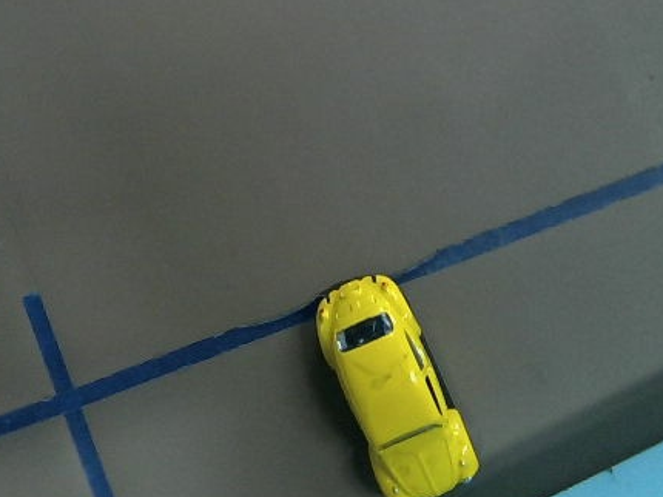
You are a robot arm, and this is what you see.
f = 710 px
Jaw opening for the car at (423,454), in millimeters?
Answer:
approximately 44 mm
